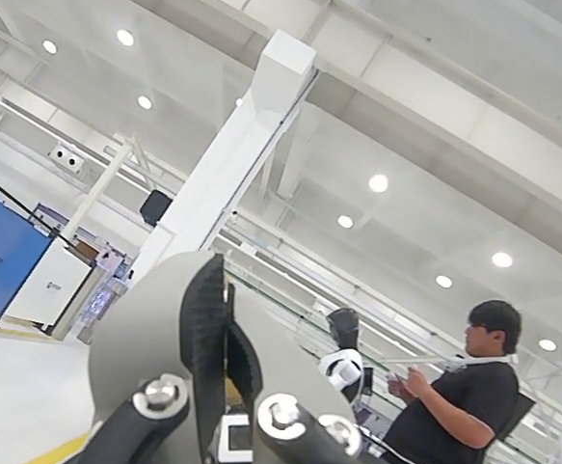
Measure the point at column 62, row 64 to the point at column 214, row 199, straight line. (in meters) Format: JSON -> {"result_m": 3.854}
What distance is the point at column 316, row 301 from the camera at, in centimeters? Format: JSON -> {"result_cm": 604.4}
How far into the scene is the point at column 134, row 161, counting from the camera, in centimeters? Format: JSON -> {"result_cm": 623.8}
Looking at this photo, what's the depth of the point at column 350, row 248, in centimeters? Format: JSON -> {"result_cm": 625.7}
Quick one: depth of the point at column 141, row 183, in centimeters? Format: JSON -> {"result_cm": 622.9}
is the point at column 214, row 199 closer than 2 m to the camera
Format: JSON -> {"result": false}
